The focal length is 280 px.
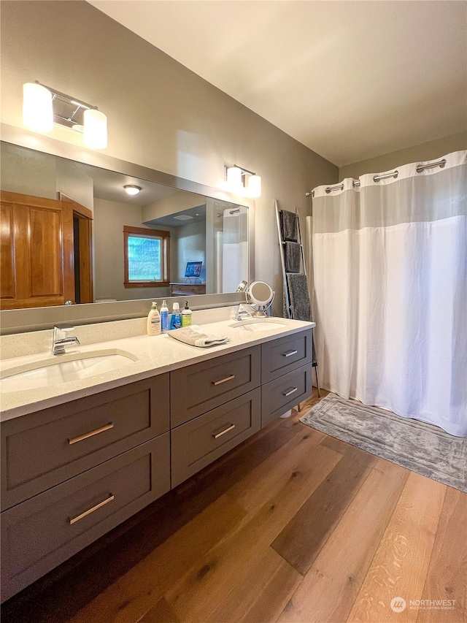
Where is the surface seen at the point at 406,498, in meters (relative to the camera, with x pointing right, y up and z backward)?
(0.90, -0.97, -1.44)

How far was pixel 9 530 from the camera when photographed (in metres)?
0.74

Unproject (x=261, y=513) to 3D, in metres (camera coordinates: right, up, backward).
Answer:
(0.14, -0.98, -1.34)

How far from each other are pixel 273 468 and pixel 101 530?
101 cm

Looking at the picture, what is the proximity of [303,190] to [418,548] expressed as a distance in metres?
2.67

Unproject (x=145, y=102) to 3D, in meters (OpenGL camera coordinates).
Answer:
(-0.49, 1.15, -1.53)

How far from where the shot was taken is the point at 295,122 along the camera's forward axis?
2.29 meters

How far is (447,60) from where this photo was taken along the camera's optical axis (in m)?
1.68

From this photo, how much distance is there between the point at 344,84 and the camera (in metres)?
1.87

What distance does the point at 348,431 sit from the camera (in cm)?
202

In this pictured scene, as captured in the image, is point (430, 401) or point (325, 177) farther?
point (325, 177)

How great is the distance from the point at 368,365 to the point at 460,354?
64 centimetres

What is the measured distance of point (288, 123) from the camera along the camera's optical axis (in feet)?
7.57

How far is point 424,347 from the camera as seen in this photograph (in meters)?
2.15

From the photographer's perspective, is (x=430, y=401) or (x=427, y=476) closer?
(x=427, y=476)

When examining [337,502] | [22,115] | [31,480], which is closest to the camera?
[31,480]

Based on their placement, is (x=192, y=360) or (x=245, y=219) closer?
(x=192, y=360)

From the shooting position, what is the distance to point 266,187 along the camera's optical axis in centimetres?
231

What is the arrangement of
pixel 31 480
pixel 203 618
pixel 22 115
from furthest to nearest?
pixel 22 115 → pixel 203 618 → pixel 31 480

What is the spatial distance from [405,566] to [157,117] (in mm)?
2440

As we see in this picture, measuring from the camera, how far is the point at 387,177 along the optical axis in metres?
2.23

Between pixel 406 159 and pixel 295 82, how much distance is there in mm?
1543

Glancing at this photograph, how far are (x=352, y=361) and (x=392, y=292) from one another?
0.69m
